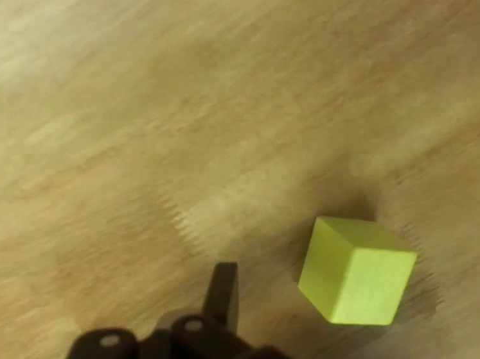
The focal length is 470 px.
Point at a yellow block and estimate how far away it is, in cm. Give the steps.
Position in the image: (367, 286)
Edges: (304, 259), (406, 287)
Span in the image = sqrt((406 - 304)^2 + (287 - 259)^2) = 106 px
Actual span: about 4.2 cm
Distance = focal length * actual span / span in the image = 470 * 4.2 / 106 = 18.6 cm
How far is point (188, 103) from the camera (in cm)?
16.3
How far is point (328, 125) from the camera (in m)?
0.180
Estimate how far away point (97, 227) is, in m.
0.174
